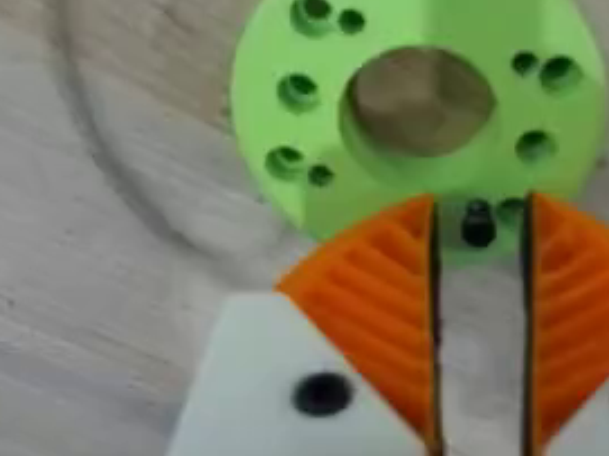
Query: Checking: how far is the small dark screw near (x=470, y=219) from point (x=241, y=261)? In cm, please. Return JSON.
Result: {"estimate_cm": 7.3}
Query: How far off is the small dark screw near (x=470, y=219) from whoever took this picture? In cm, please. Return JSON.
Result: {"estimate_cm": 20.7}
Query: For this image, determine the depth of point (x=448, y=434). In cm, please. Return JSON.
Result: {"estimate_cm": 26.7}
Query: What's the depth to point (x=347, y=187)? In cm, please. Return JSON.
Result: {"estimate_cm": 20.6}
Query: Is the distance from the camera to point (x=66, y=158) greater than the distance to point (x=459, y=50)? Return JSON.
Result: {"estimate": true}
